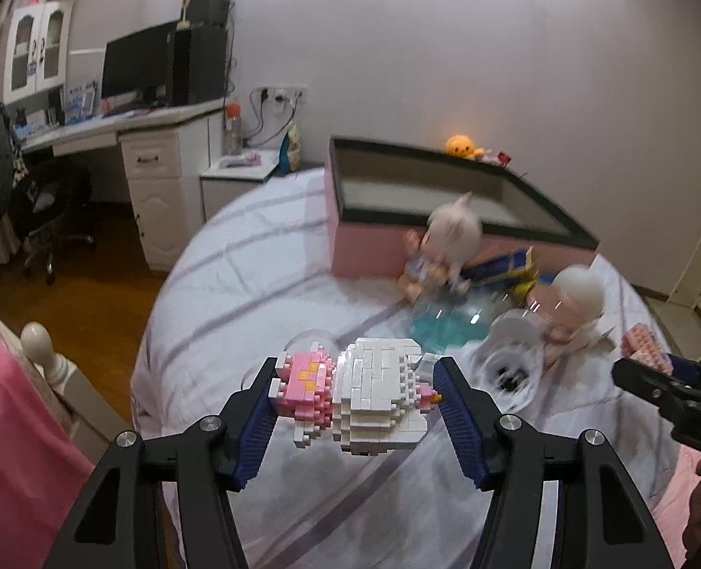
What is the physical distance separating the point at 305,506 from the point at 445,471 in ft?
0.217

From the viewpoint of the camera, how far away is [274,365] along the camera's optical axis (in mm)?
108

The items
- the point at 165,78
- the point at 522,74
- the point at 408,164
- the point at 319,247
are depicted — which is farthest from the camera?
the point at 522,74

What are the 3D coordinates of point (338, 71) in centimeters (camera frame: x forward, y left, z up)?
(115.1, 6.1, 97.3)

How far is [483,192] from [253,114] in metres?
1.279

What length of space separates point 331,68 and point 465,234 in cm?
136.7

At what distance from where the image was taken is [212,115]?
1061mm

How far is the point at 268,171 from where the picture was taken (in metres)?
1.162

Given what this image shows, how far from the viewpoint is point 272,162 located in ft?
4.089

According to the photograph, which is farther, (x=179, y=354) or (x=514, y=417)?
(x=179, y=354)

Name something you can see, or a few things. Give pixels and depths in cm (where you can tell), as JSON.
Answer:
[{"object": "blue glass dish", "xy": [439, 322]}, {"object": "pig doll", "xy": [447, 241], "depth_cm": 18.2}, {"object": "monitor", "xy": [136, 67]}]

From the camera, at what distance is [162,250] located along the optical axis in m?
1.174

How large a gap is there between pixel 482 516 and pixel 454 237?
15.7cm

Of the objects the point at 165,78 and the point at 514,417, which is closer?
the point at 514,417

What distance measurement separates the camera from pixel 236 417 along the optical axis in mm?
78

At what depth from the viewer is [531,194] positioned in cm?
35.4

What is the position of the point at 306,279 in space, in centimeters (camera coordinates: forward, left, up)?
(22.0, 3.2, 0.3)

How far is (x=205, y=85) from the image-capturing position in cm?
99.6
